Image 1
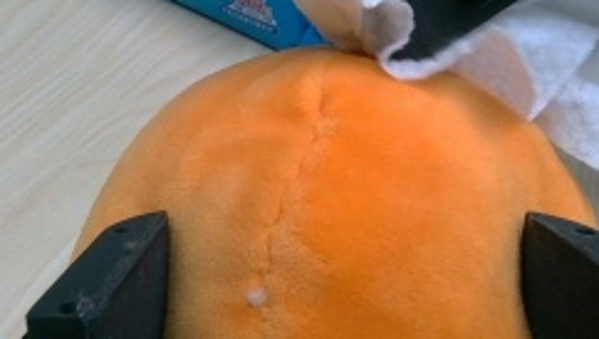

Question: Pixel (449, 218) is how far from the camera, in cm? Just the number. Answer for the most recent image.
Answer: 8.2

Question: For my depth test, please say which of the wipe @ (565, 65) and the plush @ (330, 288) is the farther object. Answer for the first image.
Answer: wipe

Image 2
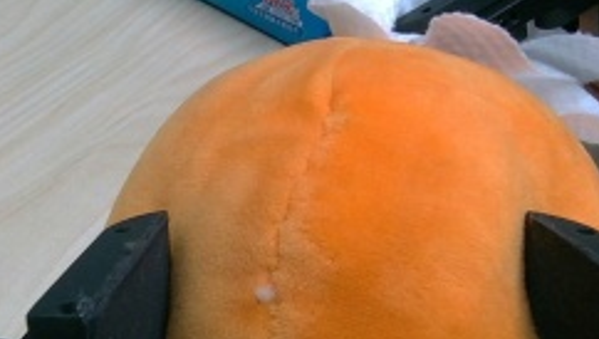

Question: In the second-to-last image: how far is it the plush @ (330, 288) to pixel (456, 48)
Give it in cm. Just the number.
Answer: 6.8

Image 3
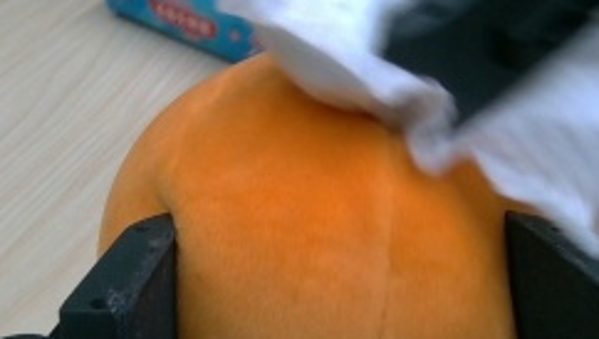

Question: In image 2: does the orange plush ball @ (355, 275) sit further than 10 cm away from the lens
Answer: no

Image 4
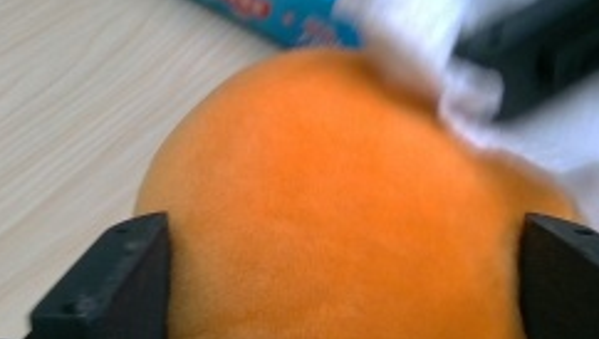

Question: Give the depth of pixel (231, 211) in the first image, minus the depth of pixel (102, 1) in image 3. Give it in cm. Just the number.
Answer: -32.3

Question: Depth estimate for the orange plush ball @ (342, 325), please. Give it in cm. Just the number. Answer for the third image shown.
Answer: 7.5

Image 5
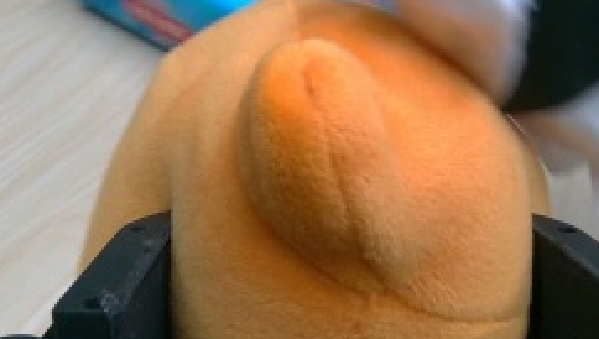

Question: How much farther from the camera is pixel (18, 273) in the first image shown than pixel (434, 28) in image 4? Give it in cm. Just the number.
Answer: 8.0

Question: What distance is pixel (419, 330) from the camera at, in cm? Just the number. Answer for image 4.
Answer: 8.5

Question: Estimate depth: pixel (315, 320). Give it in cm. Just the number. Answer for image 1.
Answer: 7.3

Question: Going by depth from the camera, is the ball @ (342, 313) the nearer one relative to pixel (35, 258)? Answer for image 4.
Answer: yes

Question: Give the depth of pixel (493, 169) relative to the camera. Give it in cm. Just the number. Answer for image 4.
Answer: 10.0

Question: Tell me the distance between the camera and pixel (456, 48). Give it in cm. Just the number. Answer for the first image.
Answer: 11.9

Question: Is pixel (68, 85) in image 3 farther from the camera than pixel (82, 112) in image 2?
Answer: yes

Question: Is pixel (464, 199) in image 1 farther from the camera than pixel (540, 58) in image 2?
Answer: no

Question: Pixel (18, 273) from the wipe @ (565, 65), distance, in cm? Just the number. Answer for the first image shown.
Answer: 18.2

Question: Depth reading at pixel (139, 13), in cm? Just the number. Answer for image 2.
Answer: 31.8

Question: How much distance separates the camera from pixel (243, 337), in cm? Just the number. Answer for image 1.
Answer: 7.3

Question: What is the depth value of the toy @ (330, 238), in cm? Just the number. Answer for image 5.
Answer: 6.9

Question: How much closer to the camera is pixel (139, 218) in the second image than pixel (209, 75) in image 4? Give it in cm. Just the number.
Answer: 22.4

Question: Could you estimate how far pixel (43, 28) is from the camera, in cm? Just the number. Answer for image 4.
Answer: 34.4

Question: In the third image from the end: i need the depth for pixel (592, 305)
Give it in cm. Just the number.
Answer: 7.0

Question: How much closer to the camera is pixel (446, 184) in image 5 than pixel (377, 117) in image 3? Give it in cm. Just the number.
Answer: 2.0

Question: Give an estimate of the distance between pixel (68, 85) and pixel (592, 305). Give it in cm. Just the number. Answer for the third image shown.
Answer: 32.3

